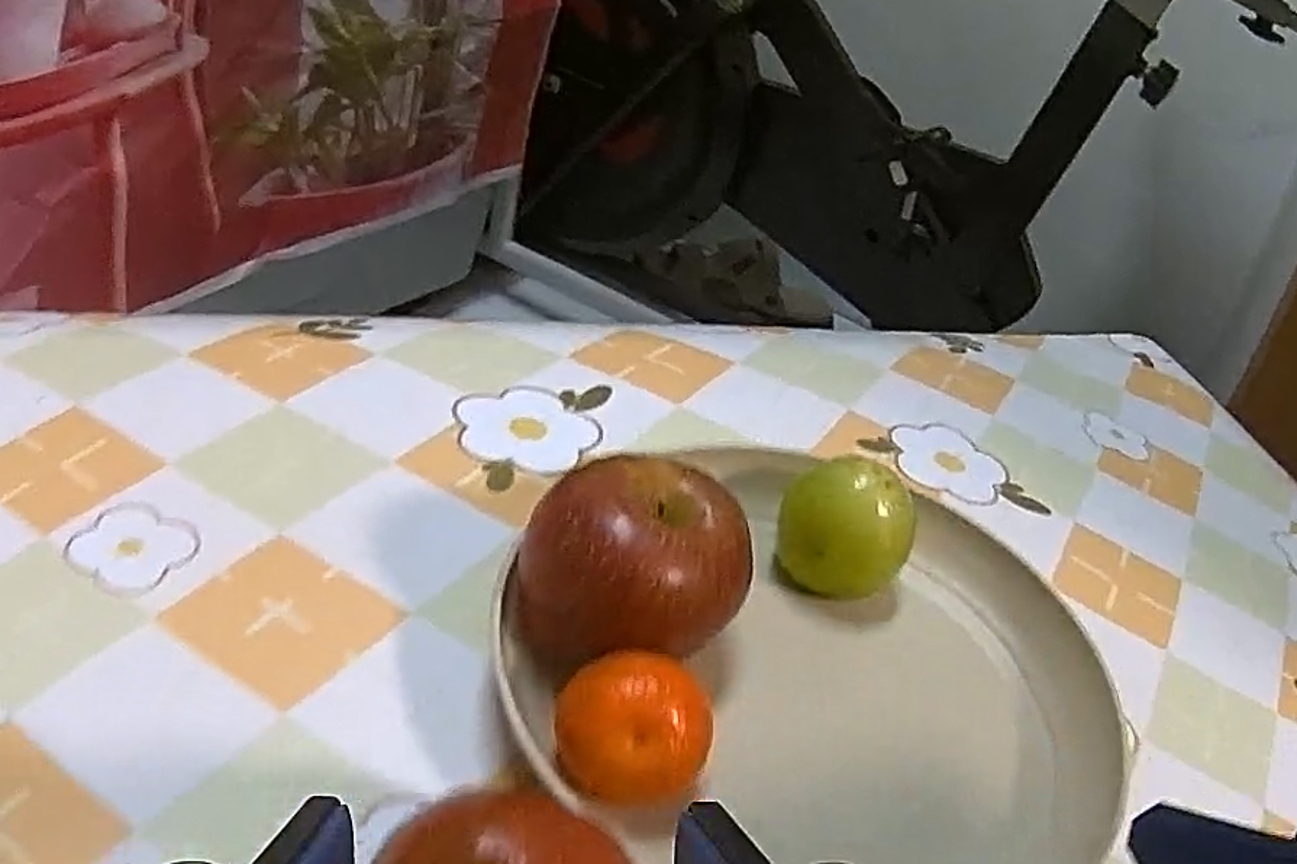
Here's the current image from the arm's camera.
- To tow the little orange at pixel (x=631, y=716) farther from the green fruit at pixel (x=848, y=521), which way should the robot drag it, left or right?
- left
- If this photo were flipped top-to-bottom, which side of the little orange at pixel (x=631, y=716) would the green fruit at pixel (x=848, y=521) be on: left or right?
- right
- A rangefinder aimed at the exercise bike at pixel (x=655, y=128) accidentally measured the green fruit at pixel (x=848, y=521) instead. Is the resulting reading for the exercise bike at pixel (x=655, y=128) too low or too high?
- too low
